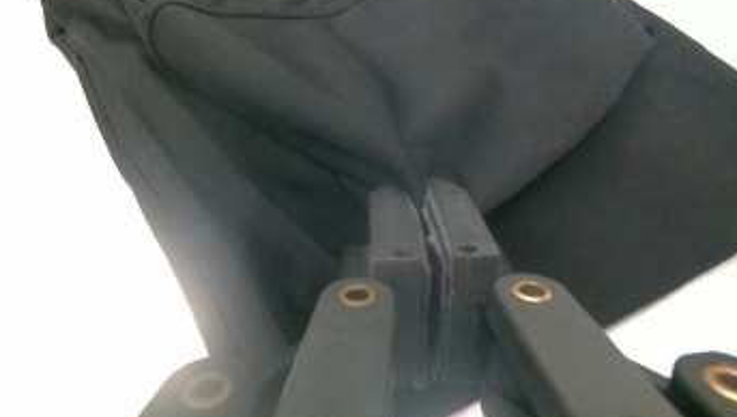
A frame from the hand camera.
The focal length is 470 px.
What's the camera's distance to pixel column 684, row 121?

around 145 millimeters

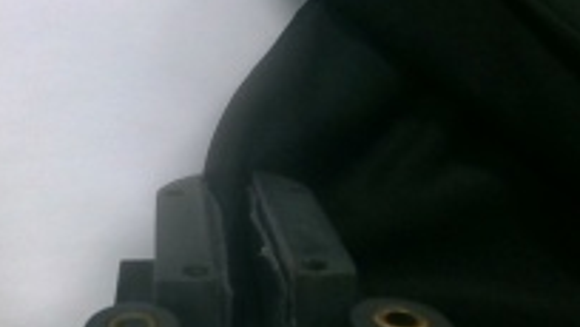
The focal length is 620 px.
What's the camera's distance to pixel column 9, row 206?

around 115 millimeters

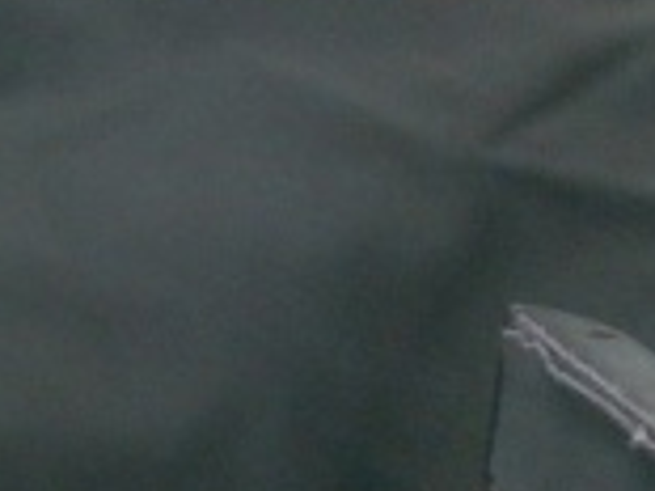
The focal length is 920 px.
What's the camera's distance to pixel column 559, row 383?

around 92 millimeters

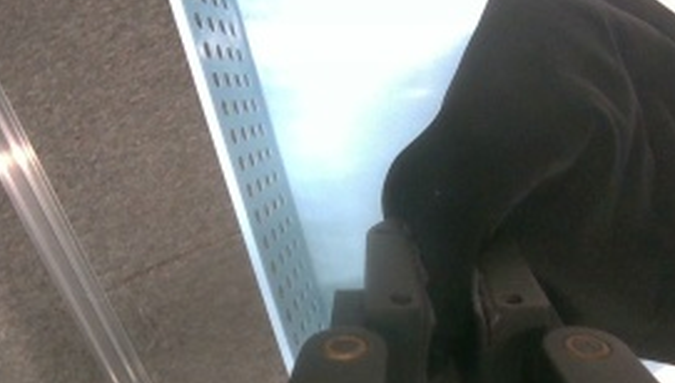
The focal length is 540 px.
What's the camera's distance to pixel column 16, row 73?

around 1040 millimeters

